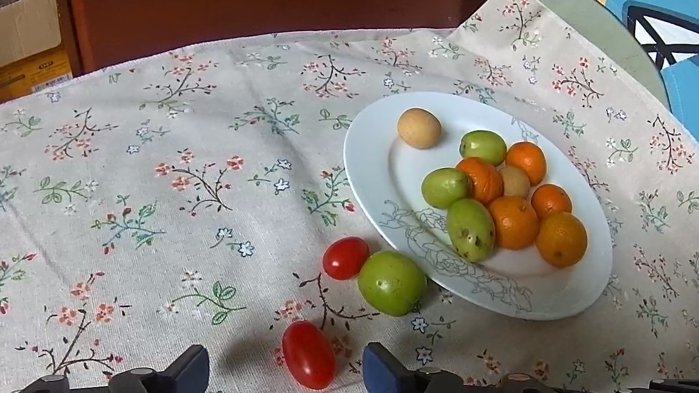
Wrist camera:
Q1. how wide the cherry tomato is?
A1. 0.9 inches

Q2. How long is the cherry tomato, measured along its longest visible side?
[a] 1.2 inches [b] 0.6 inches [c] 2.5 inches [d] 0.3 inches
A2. [a] 1.2 inches

